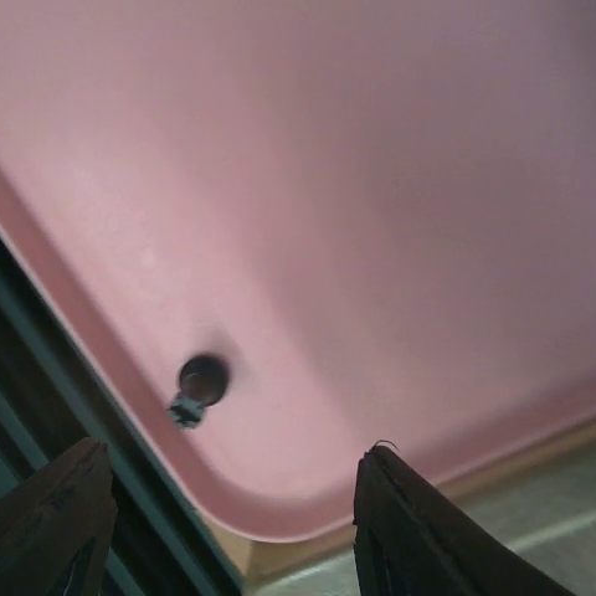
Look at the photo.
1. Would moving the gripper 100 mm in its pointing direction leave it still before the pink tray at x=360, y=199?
no
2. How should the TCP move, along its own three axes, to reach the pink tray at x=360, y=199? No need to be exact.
The gripper should go 4 cm to the right, 3 cm up and 8 cm forward.
